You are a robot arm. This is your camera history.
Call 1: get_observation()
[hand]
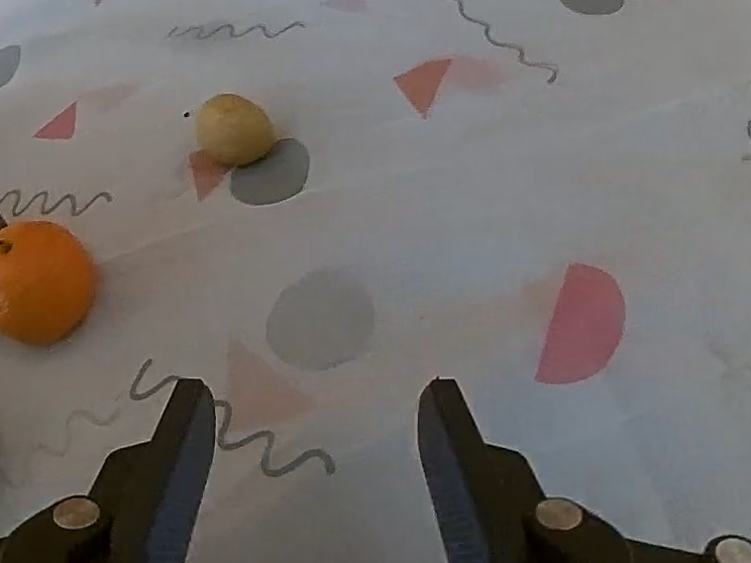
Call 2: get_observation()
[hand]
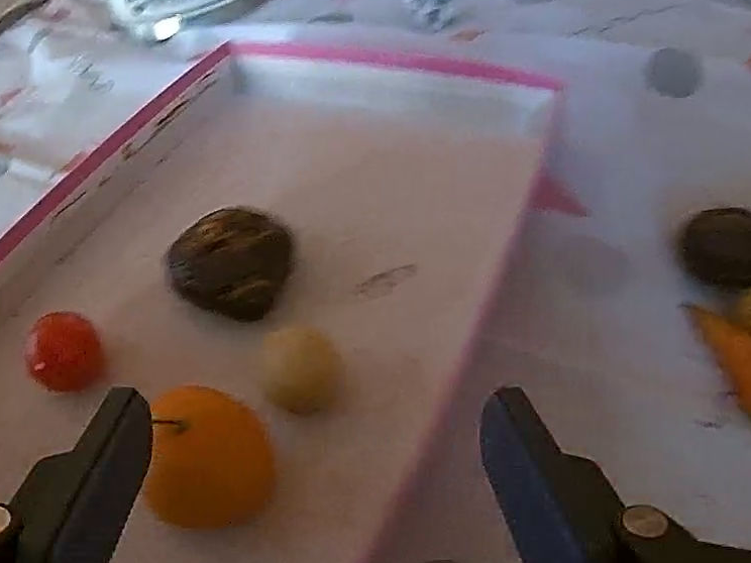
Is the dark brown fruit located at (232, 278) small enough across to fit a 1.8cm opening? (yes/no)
no
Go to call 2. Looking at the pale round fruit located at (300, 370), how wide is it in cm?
approx. 2.4cm
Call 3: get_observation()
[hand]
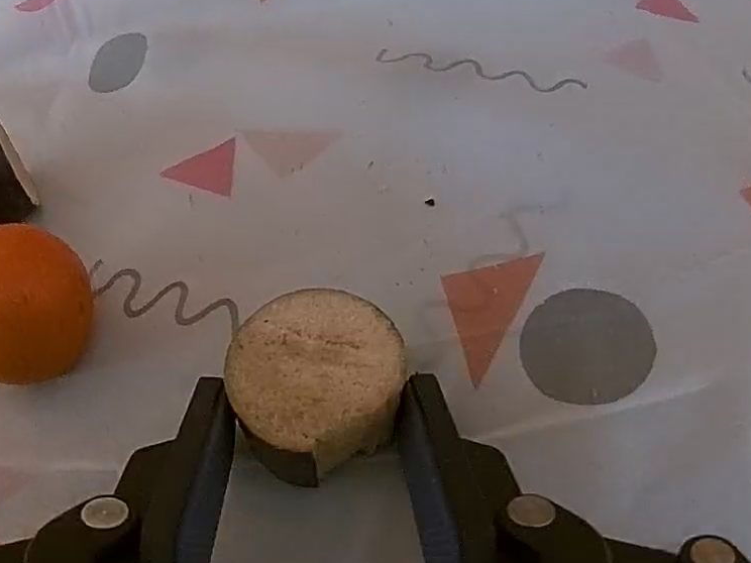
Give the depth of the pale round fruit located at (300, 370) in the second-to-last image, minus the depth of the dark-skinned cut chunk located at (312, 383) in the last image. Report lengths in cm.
7.0cm
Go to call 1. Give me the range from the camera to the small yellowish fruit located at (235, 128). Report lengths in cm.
approx. 21.0cm
